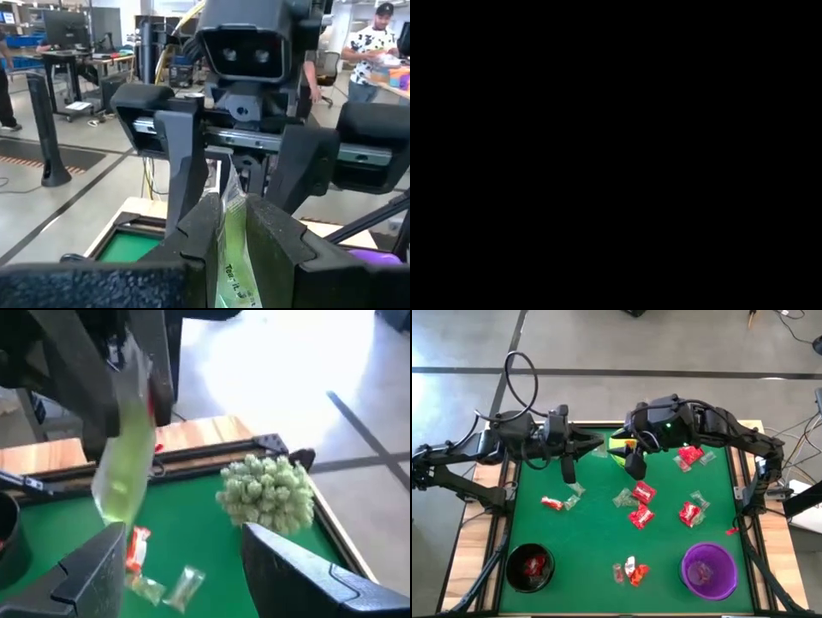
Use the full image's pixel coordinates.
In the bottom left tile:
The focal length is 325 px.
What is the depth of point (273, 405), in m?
2.255
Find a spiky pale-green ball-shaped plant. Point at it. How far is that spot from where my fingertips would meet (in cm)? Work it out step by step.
Where the fingertips would meet: pixel (191, 540), depth ~ 10.9 cm
Spiky pale-green ball-shaped plant: pixel (267, 494), depth ~ 49.0 cm
Ahead = object depth - fingertip depth = 49.0 - 10.9 = 38.1 cm
Right of the fingertips ~ 15.2 cm
Down from the fingertips ~ -0.5 cm
Total distance = sqrt(ahead**2 + right**2 + down**2) = sqrt(38.1**2 + 15.2**2 + (-0.5)**2) = 41.0 cm
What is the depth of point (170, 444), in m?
0.760
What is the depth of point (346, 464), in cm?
185.5
